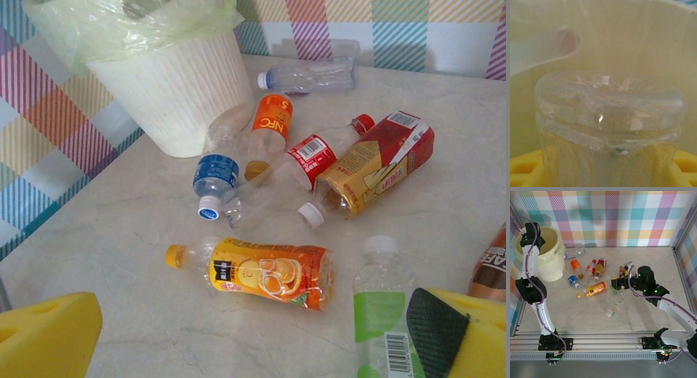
(1) Find the distance between the green-labelled bottle at (383, 311) and the camera. In centimetres, please.
Solution: 25.7 cm
(2) Which is at less depth: the orange-labelled bottle at (265, 272) or point (328, 109)?
Solution: the orange-labelled bottle at (265, 272)
(3) Depth estimate for point (217, 175), please. In centimetres, please.
Solution: 43.9 cm
(4) Find the distance between point (477, 42) and the camera. In centimetres, please.
Solution: 43.6 cm
(5) what depth is point (234, 98) at
In centimetres, please.
Solution: 53.5 cm
